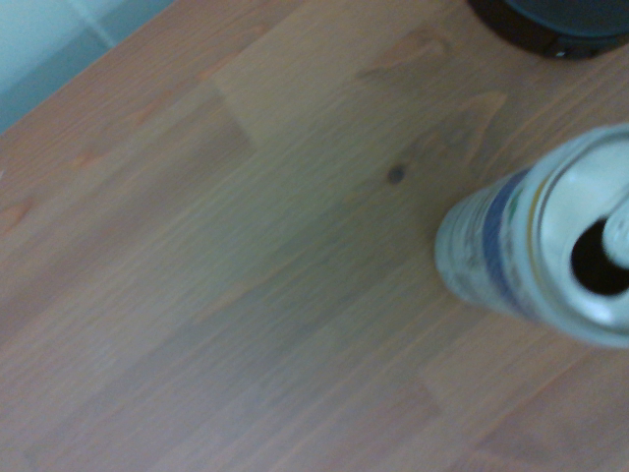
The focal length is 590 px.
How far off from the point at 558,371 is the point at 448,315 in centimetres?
5.9

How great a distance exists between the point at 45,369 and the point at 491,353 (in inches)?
8.74

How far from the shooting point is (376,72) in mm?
305

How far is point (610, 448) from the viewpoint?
0.290 metres

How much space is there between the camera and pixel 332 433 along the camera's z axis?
293 mm

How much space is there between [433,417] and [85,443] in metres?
0.172

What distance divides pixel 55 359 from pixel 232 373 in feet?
0.293

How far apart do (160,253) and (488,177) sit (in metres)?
0.169

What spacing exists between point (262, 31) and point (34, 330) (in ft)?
0.625

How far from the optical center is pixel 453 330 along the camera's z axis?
295mm

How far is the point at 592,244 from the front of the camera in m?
0.158

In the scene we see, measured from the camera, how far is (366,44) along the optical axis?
0.307m

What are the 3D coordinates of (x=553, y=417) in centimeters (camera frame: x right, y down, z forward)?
(11.5, 9.0, 29.1)

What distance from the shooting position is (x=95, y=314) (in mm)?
301

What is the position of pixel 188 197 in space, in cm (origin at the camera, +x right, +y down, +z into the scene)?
(-6.5, -1.7, 30.3)

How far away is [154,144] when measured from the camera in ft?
1.003

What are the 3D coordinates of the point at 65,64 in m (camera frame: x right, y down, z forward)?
(-0.160, -0.106, 0.384)

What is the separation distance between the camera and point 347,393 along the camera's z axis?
0.965 ft
